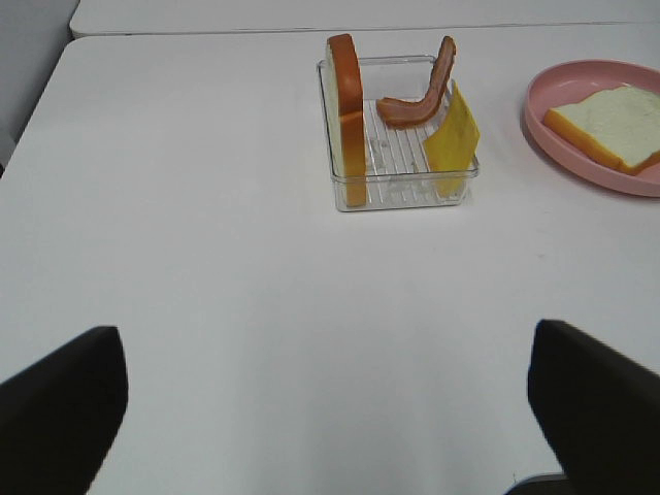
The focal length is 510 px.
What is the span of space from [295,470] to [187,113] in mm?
400

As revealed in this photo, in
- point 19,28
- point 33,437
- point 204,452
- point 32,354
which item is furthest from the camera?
point 19,28

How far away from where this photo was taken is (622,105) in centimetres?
54.6

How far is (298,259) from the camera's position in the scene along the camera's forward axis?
448 mm

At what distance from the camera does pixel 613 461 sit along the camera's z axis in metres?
0.09

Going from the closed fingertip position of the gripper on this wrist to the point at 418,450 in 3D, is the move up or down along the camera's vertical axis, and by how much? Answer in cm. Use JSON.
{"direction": "down", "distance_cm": 12.0}

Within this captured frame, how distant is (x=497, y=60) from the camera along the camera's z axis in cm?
65.8

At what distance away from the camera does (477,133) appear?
0.45 m

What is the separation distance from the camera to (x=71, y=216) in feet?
1.56

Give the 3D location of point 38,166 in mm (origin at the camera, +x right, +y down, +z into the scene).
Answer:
(-292, -59, 518)

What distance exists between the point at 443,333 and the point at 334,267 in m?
0.11

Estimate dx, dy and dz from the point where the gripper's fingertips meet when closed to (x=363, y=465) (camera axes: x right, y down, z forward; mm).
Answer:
(24, 127, 218)

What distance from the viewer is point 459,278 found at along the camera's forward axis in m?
0.44

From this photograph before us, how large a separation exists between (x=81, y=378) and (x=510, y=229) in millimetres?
434

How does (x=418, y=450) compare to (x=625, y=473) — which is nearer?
(x=625, y=473)

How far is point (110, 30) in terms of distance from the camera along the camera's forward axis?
2.263 feet

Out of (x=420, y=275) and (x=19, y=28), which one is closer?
(x=420, y=275)

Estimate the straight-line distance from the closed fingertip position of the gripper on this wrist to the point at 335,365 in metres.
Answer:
0.27

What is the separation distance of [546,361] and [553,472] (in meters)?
0.28

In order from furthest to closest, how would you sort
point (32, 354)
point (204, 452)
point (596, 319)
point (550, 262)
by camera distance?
point (550, 262) → point (596, 319) → point (32, 354) → point (204, 452)

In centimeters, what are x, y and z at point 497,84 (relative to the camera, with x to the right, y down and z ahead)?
(20.7, -17.2, 62.4)

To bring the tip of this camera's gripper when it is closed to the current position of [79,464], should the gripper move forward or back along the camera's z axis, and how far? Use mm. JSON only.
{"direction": "back", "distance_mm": 21}

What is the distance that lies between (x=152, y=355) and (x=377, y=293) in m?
0.18

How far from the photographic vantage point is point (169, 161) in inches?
20.76

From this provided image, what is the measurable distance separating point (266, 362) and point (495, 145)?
339mm

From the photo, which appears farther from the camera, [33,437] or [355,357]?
[355,357]

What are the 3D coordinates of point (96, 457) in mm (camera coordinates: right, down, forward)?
(-48, 48, 106)
